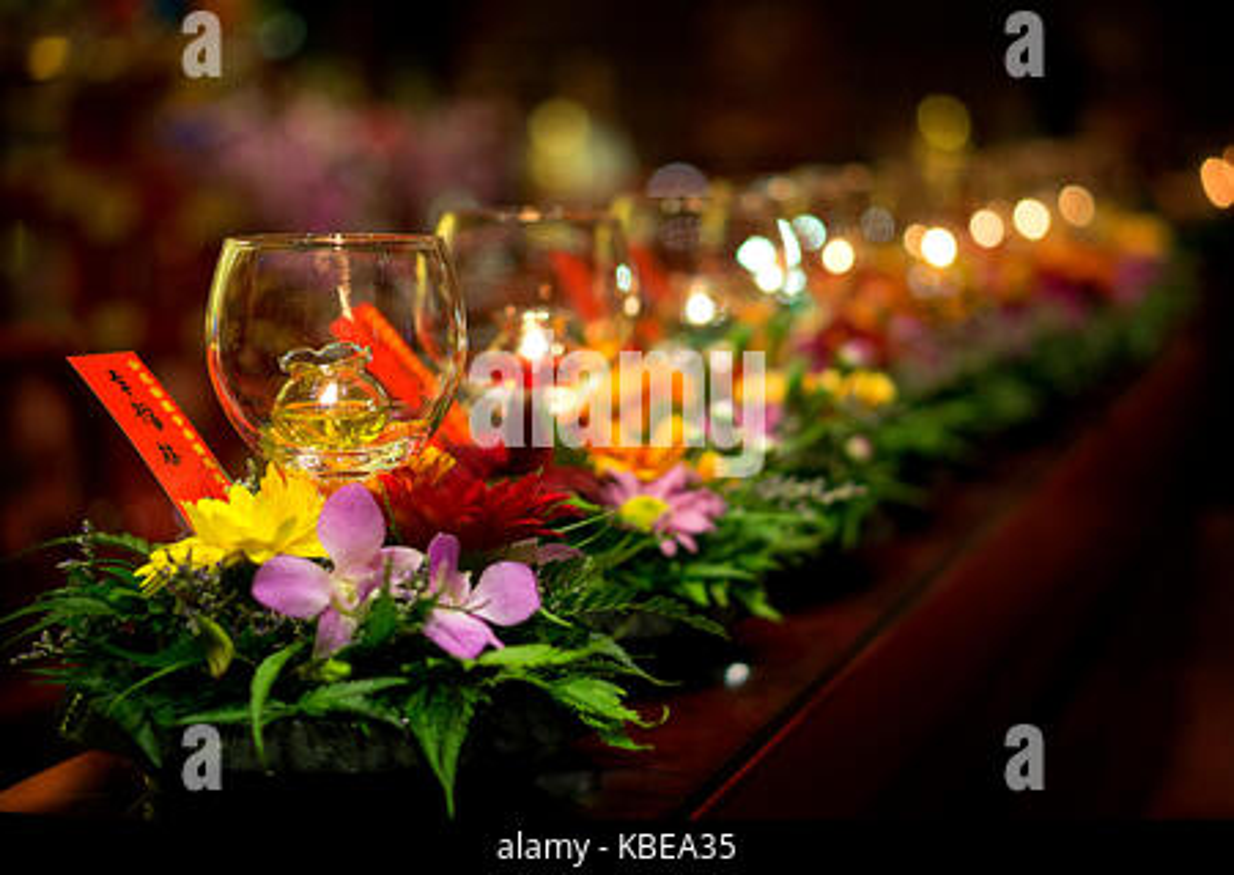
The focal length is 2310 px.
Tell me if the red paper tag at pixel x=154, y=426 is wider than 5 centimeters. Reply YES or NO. NO
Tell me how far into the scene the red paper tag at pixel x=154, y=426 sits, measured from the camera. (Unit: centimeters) 87.8
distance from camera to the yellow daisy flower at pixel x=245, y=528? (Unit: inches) 31.8
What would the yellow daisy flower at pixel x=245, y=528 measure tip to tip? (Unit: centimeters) 6.9
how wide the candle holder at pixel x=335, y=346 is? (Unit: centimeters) 9.3
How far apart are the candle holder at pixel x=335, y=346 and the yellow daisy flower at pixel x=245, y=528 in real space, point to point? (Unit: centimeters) 8.5
